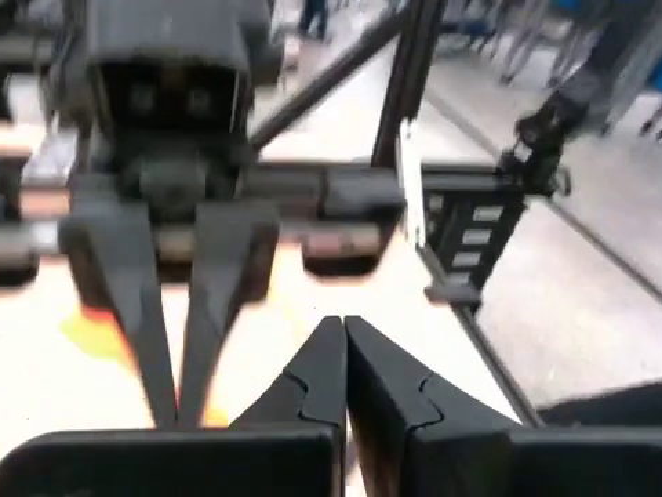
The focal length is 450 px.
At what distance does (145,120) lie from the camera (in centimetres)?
15.6

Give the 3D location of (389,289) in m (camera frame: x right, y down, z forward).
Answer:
(0.058, 0.041, 0.457)

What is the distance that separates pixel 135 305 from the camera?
0.125 meters

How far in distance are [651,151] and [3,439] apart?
410.5 cm

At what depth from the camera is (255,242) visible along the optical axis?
0.152 meters

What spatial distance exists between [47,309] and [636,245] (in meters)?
2.576

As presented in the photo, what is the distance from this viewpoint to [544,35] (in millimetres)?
4099

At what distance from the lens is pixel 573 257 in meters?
2.088

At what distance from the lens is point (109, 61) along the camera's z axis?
0.133 meters

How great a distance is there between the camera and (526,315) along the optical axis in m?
1.711

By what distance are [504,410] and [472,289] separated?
5.48 inches

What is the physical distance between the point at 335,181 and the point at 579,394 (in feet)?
5.121

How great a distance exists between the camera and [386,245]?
19.8cm

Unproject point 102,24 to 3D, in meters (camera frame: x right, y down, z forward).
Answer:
(-0.069, -0.068, 0.131)

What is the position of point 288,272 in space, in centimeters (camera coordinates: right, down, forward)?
(-4.3, 2.4, 45.1)

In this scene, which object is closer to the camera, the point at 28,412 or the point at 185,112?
the point at 185,112

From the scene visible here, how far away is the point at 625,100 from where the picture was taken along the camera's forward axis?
3.460 meters

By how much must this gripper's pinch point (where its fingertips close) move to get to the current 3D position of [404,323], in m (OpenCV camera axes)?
(0.066, 0.050, 0.311)

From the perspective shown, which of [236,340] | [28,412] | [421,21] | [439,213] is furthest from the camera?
[439,213]

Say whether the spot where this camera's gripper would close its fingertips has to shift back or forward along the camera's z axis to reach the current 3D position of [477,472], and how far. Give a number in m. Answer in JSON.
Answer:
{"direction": "back", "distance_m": 0.067}

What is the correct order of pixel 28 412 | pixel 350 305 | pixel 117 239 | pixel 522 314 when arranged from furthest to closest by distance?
pixel 522 314 → pixel 350 305 → pixel 28 412 → pixel 117 239

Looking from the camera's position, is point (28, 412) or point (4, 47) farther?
point (4, 47)

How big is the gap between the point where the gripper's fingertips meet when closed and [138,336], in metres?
0.057

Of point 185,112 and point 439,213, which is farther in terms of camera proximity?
point 439,213

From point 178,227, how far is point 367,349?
9.1 centimetres

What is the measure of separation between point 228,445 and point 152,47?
0.133 metres

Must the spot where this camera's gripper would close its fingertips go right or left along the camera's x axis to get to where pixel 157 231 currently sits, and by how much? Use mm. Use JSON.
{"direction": "left", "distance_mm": 60}
